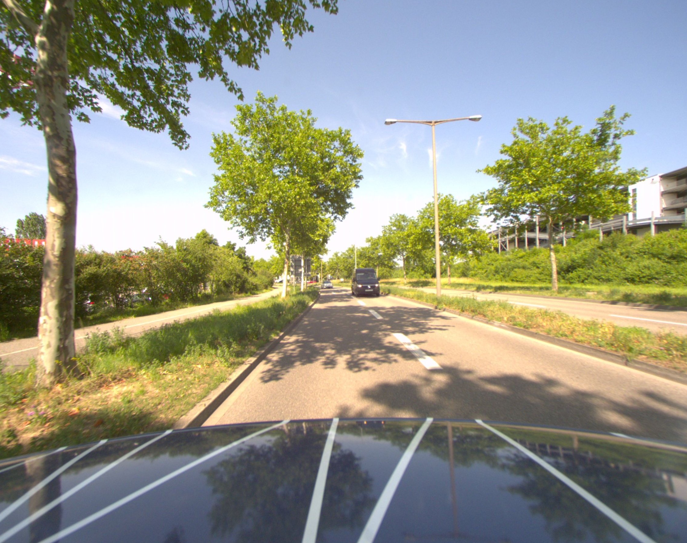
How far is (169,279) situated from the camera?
57.2 ft

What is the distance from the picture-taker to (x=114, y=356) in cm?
600

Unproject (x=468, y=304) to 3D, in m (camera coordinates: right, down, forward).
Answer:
(4.76, 1.29, 10.70)

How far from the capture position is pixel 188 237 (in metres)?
21.2

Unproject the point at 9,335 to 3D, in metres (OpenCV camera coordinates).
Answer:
(-10.54, 2.01, 8.40)

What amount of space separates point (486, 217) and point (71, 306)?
25932 mm

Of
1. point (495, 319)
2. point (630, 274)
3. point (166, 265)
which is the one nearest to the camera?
point (495, 319)

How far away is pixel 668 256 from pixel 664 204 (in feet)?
178

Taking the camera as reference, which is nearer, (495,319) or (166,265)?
(495,319)

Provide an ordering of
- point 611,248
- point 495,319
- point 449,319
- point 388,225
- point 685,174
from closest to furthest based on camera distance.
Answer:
point 495,319 < point 449,319 < point 611,248 < point 388,225 < point 685,174

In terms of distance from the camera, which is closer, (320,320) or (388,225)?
(320,320)

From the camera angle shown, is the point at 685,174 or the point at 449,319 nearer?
the point at 449,319

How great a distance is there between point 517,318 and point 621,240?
35.0 m

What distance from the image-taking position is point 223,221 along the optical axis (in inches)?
684

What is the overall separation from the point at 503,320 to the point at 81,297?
1575cm

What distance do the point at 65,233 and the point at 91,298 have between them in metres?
10.8

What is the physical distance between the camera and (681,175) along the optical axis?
58871 millimetres

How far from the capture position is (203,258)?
68.2 ft

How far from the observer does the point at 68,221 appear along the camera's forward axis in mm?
3498

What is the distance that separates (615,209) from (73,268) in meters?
28.3

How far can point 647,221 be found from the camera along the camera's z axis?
61218 mm

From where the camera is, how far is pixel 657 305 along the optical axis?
11.5 m

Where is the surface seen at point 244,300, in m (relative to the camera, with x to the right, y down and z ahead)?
(-8.67, 2.54, 23.77)
